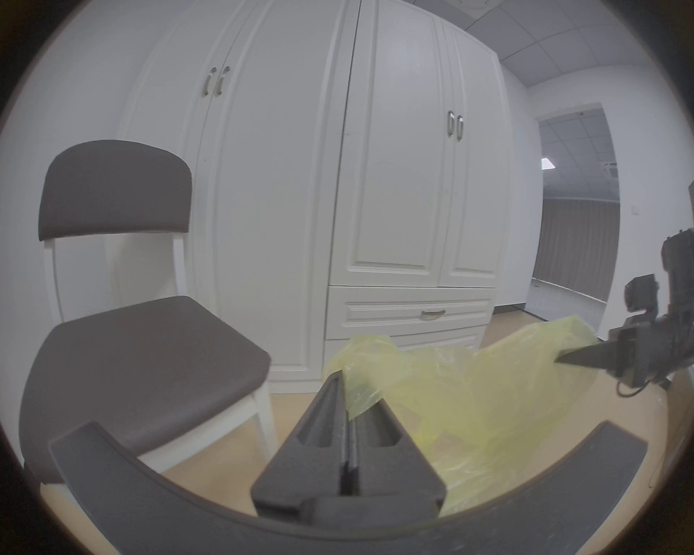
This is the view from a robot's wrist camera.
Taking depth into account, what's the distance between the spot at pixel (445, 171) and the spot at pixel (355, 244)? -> roughly 16.1 inches
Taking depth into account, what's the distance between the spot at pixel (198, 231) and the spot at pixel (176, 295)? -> roughly 7.2 inches
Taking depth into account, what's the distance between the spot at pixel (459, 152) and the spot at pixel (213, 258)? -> roughly 34.5 inches
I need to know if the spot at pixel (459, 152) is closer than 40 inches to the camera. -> yes
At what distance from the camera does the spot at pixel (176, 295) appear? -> roughly 14.9 inches
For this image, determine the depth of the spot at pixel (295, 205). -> roughly 18.6 inches
